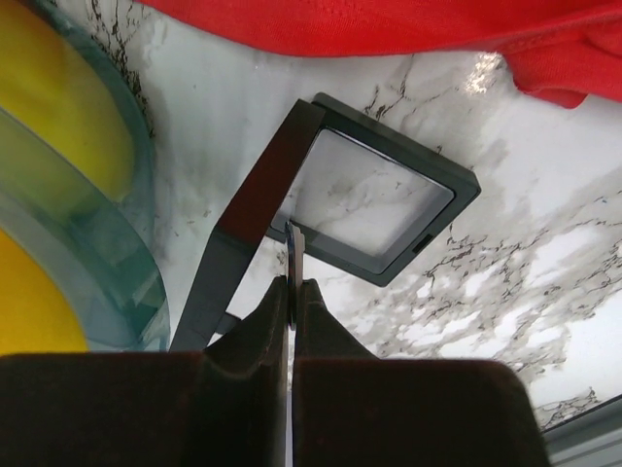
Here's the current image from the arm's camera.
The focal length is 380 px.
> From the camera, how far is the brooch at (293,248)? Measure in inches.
6in.
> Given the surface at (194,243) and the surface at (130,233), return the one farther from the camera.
The surface at (194,243).
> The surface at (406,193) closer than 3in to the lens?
No.
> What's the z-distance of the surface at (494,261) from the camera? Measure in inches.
7in.
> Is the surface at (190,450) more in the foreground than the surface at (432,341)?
Yes.
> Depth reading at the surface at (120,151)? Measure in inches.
5in.
